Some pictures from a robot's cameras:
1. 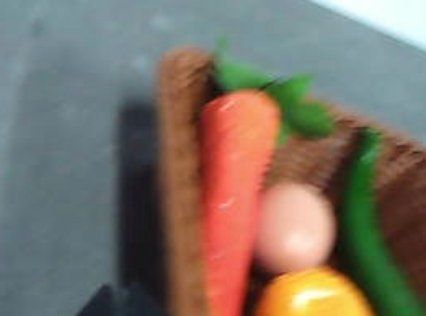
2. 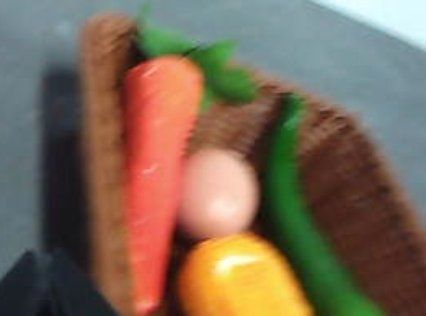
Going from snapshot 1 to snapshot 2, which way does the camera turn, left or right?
right

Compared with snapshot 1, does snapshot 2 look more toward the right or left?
right

